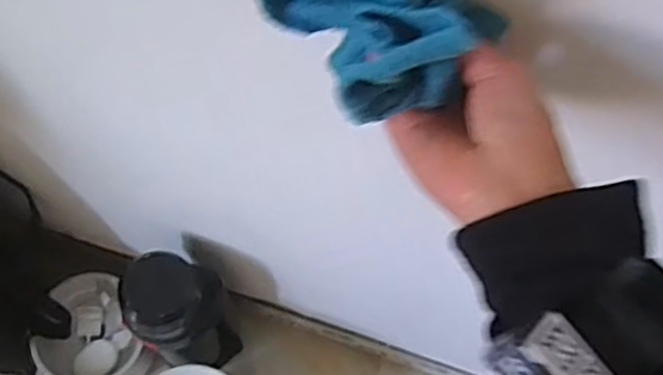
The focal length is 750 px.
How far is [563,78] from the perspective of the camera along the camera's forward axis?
1.364 feet

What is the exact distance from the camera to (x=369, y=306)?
1.029 metres

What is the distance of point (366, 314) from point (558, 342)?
2.558ft

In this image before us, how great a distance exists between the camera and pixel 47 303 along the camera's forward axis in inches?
45.25

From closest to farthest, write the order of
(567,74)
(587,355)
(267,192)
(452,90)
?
(587,355) < (452,90) < (567,74) < (267,192)

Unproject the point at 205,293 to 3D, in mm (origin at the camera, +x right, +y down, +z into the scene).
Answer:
(-165, 139, 982)

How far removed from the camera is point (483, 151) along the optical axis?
0.329 meters

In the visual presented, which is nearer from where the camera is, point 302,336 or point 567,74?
point 567,74

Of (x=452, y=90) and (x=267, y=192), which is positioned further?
(x=267, y=192)

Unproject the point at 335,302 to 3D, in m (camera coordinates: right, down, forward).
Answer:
(0.006, 0.160, 1.042)

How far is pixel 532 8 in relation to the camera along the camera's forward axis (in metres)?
0.380

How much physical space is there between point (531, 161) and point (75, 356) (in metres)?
1.052

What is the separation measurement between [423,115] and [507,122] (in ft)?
0.176

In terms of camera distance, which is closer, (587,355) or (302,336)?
(587,355)

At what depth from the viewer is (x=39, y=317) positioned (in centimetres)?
114.6

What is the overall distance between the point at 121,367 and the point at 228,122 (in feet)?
1.744

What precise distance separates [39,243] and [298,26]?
2.851 ft

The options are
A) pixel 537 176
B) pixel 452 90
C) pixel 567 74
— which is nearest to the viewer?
pixel 537 176

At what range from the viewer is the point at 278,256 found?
3.328 ft

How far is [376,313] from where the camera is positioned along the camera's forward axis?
1030 millimetres

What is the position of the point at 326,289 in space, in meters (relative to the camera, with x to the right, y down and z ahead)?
(-0.007, 0.141, 1.037)

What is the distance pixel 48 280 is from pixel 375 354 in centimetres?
54.3

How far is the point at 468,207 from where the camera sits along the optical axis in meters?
0.330
